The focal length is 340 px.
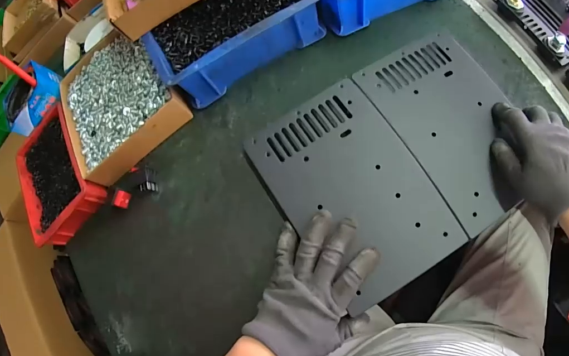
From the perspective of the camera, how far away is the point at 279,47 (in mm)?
417

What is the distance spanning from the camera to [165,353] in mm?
373

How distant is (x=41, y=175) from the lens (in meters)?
0.46

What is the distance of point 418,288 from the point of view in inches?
21.83

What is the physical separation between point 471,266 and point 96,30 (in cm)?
77.6

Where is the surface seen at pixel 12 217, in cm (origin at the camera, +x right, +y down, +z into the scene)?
(-73.5, 5.9, 70.9)

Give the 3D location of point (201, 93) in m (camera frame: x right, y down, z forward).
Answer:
(-0.105, -0.110, 0.421)

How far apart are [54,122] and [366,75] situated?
0.47 m

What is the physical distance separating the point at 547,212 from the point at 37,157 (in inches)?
27.67

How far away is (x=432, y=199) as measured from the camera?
0.34 meters

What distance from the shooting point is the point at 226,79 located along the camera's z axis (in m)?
0.43

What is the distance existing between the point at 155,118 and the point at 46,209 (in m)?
0.24

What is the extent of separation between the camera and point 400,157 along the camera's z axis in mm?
356

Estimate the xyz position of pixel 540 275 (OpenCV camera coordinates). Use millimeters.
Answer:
(411, 134, 422)

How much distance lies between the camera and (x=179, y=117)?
0.43 metres

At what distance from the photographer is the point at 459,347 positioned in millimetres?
339

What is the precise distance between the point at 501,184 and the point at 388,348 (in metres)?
0.24

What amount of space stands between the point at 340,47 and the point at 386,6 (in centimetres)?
9.4
